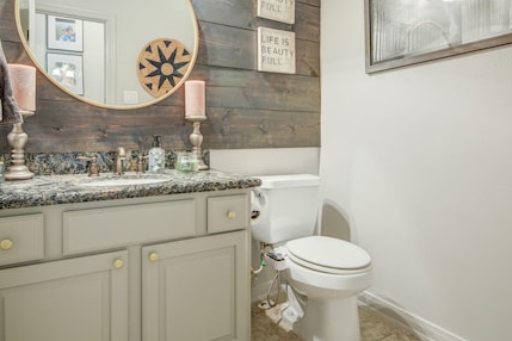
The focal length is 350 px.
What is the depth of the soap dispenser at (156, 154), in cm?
169.6
